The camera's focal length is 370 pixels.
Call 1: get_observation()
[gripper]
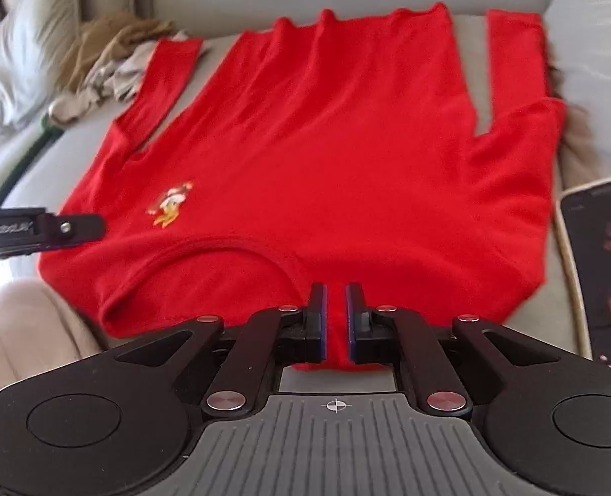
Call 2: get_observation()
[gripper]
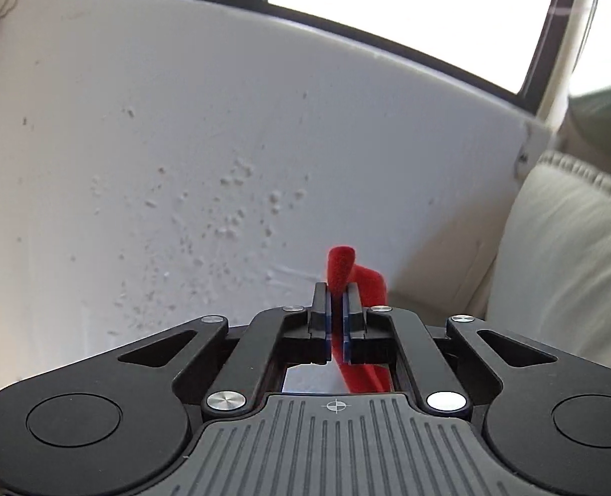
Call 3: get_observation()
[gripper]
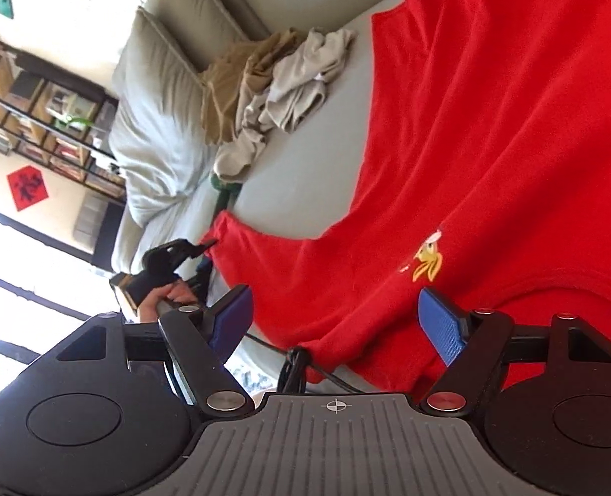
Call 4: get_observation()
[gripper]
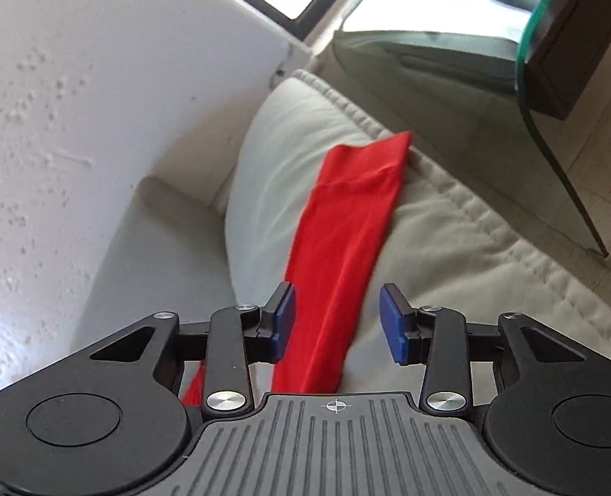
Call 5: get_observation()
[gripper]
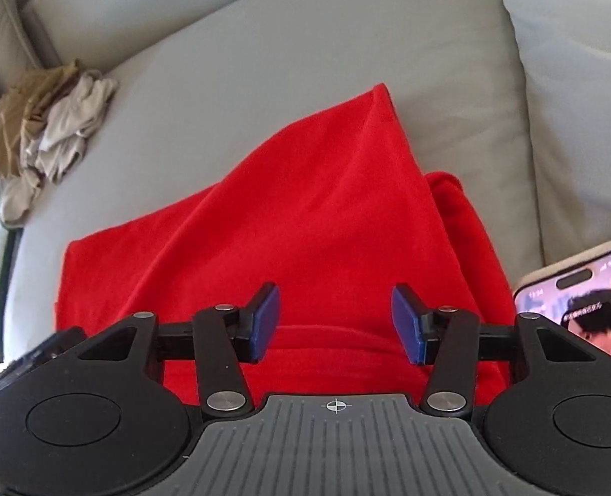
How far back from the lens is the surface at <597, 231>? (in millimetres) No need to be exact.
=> 158 mm
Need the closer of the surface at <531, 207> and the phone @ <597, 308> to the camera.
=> the phone @ <597, 308>
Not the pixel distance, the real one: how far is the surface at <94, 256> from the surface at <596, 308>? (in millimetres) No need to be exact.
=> 426 mm
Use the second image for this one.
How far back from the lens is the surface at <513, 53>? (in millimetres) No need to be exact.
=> 530 mm
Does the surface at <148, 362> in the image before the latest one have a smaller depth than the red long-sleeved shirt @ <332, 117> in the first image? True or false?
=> true
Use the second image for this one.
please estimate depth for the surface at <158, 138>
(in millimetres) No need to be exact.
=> 662 mm
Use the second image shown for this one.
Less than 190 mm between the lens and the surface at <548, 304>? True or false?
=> false
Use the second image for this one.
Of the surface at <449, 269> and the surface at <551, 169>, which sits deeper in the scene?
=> the surface at <449, 269>
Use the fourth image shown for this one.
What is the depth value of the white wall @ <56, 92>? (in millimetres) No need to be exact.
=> 527 mm
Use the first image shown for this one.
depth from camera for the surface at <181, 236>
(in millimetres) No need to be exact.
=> 278 mm
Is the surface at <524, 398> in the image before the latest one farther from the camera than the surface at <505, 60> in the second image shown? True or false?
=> false
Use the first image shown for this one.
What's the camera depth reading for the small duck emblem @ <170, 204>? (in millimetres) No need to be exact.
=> 313 mm
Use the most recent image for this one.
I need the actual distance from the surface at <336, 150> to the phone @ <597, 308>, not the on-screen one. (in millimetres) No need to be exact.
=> 194 mm
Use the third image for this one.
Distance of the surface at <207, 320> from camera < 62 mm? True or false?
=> false
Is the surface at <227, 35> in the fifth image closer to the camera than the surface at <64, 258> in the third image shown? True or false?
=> true
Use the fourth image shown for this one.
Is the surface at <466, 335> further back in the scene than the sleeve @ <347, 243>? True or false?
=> false
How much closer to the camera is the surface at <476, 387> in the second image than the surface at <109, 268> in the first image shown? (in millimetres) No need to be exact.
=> 210 mm
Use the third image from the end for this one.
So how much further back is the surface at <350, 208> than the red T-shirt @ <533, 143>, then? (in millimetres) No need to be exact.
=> 142 mm
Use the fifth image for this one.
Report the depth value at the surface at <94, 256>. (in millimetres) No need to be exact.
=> 357 mm
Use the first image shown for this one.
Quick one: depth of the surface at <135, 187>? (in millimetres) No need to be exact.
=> 343 mm
